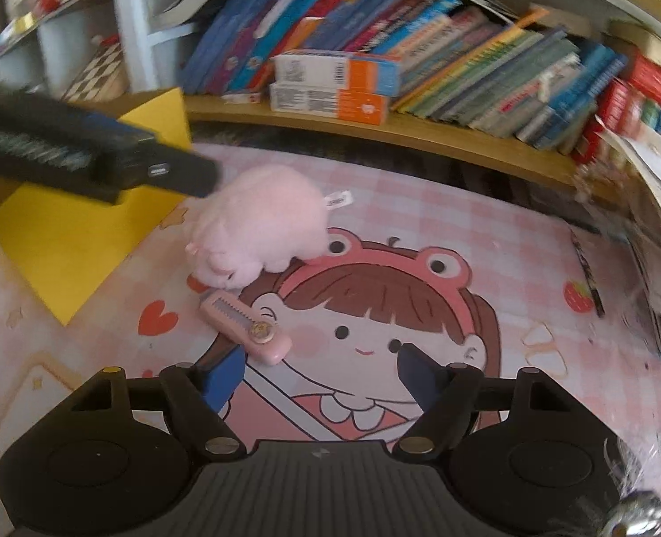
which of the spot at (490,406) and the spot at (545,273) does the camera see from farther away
My answer is the spot at (545,273).

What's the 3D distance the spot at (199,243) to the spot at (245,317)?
Roughly 0.057 metres.

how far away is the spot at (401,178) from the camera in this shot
Around 0.355 metres.

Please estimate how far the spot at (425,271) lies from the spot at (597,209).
I'd say 0.257 metres.

